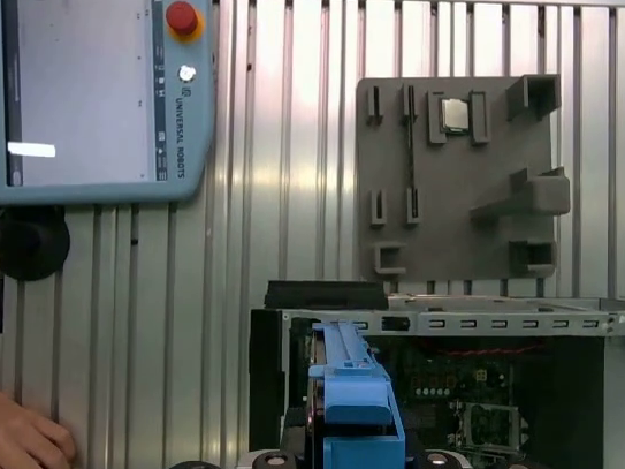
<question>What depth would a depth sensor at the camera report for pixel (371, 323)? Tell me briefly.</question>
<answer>0.311 metres or so.</answer>
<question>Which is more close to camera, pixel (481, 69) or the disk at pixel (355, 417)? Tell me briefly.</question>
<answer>It's the disk at pixel (355, 417).</answer>
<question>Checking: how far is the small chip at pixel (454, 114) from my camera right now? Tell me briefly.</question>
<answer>Depth: 0.482 metres.</answer>
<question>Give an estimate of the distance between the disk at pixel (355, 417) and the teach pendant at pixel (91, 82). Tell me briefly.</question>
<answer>roughly 0.470 metres</answer>
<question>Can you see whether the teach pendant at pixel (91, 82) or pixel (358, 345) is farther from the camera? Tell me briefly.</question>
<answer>The teach pendant at pixel (91, 82) is deeper.</answer>
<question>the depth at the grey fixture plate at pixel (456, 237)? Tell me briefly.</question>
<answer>Depth: 0.483 metres.</answer>
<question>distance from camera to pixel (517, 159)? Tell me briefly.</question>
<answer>Pixel (517, 159) sits about 0.489 metres away.</answer>
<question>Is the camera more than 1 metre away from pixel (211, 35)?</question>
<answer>nope</answer>
